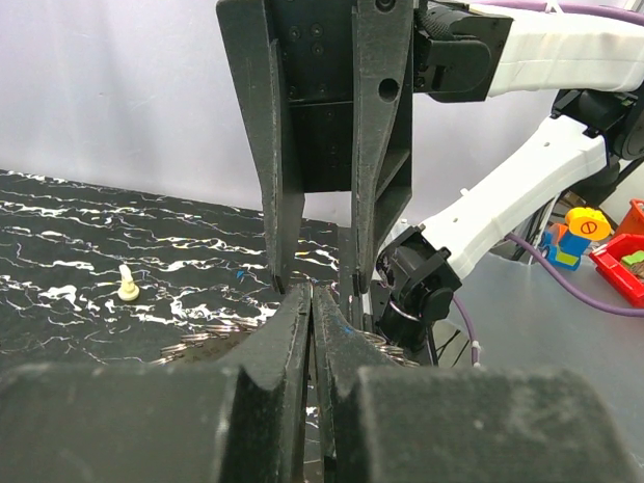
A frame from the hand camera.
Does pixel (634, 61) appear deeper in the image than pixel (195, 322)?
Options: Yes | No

No

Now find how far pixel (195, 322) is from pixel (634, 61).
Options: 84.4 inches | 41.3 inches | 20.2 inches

20.2 inches

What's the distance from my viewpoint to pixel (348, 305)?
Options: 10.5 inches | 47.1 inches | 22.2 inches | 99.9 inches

22.2 inches

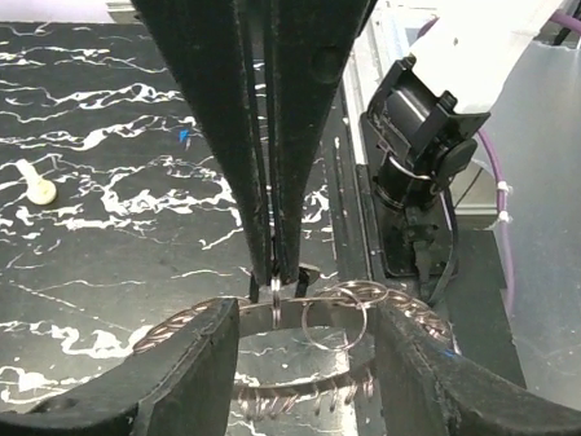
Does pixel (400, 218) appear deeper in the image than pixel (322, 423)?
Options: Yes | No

Yes

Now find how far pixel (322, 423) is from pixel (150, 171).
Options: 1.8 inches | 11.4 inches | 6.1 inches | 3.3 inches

11.4 inches

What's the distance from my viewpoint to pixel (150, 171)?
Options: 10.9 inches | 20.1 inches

20.1 inches

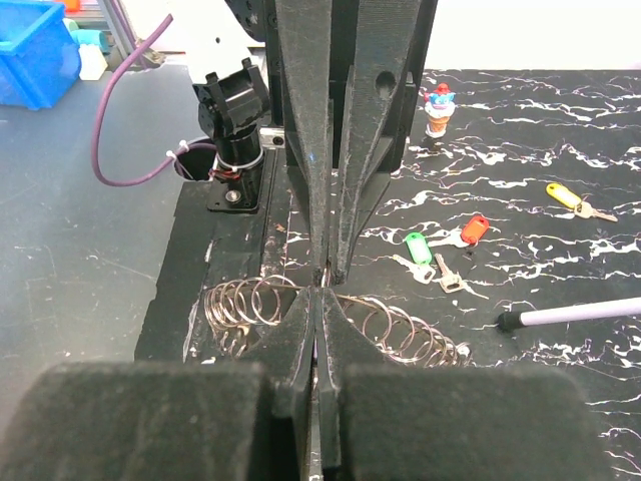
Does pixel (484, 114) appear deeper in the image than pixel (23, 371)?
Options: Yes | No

Yes

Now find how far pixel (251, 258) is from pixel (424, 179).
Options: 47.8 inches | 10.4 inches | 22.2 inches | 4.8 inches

10.4 inches

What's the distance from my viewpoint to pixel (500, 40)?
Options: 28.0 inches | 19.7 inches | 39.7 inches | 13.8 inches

28.0 inches

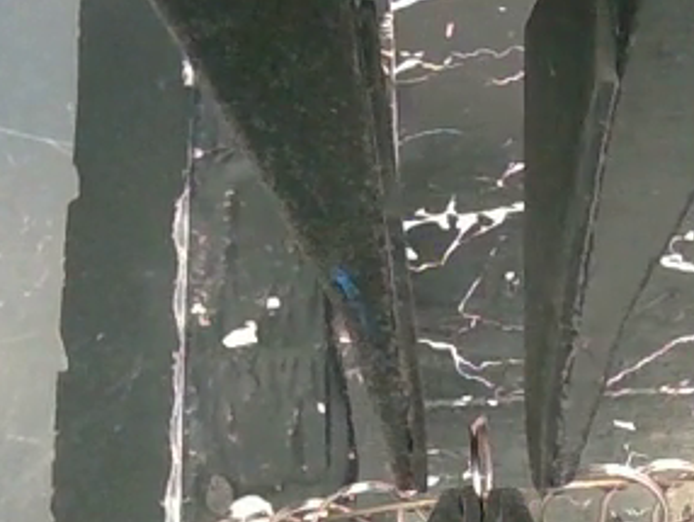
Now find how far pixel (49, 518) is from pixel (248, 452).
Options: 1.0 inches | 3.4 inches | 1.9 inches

3.4 inches

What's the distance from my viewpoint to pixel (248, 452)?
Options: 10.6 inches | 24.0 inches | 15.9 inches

15.9 inches

